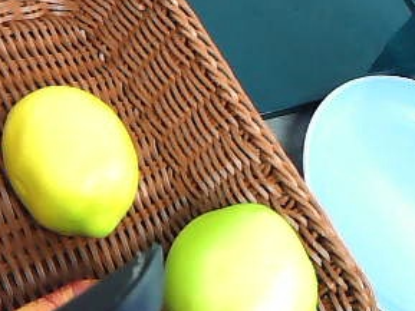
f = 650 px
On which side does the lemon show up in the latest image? Left.
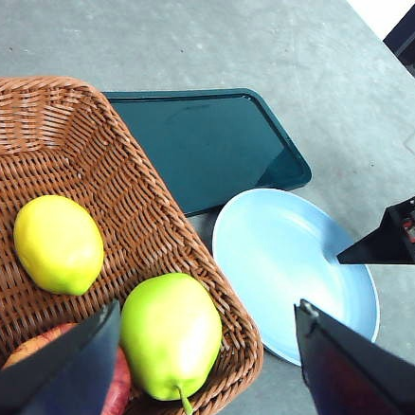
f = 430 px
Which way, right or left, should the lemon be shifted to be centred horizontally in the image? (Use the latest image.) Right.
